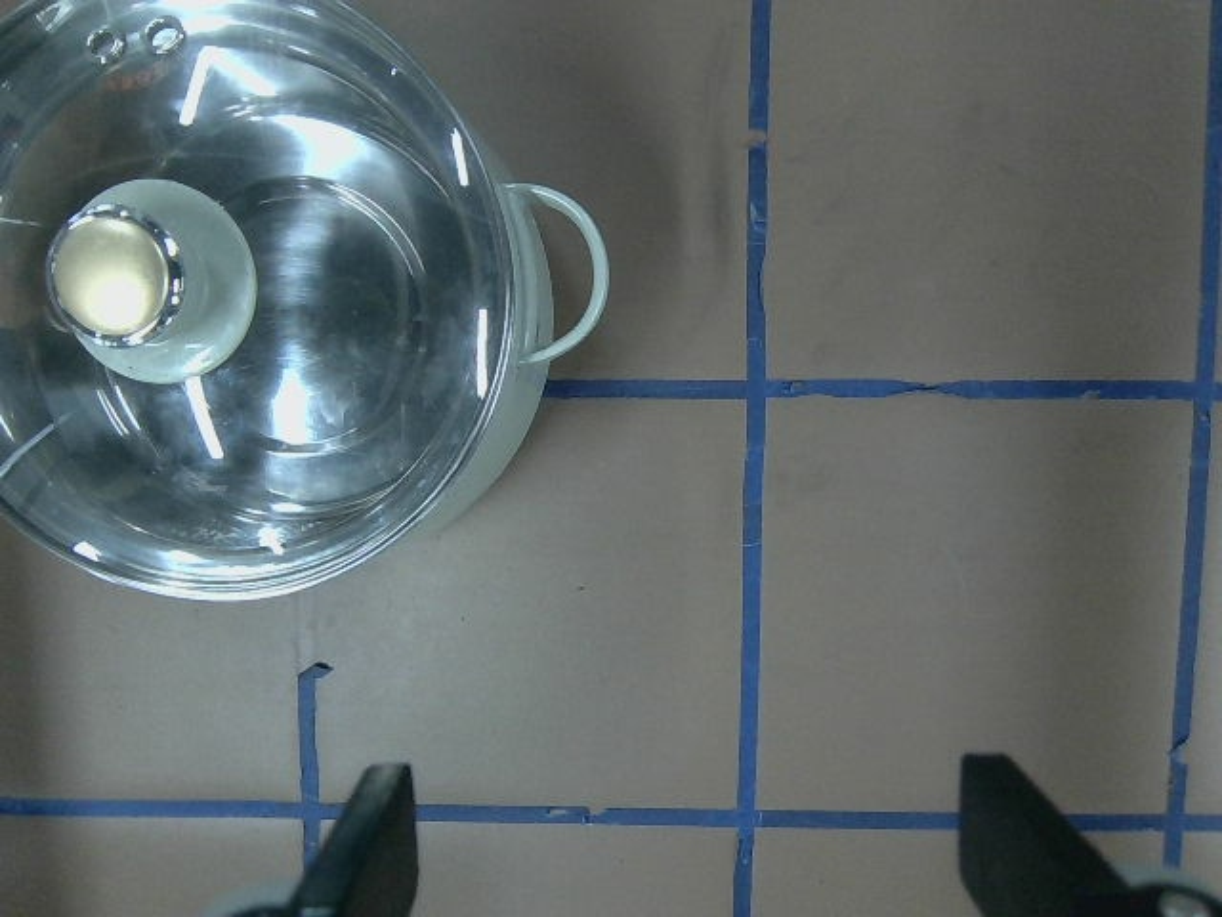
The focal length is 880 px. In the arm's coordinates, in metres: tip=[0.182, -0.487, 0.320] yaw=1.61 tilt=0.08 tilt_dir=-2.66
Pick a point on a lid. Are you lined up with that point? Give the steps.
Lid: pixel (306, 402)
Where the gripper would land: (660, 553)
Error right in the image: about -0.155 m
Error up in the image: about 0.080 m
Image right, in the arm's axes = (cos(yaw), sin(yaw)) = (cos(1.61), sin(1.61)) = (-0.039, 0.999)
Image up, in the arm's axes = (-sin(yaw), cos(yaw)) = (-0.999, -0.039)
Move = error right * image right + error up * image up = -0.155 * (-0.039, 0.999) + 0.080 * (-0.999, -0.039) = (-0.074, -0.158) m
New position = tip + move = (0.182, -0.487) + (-0.074, -0.158) = (0.108, -0.645) m
Length of the move = sqrt((-0.074)^2 + (-0.158)^2) = 0.174 m
Lined up (within 0.02 m)? 0.174 >= 0.02, so no
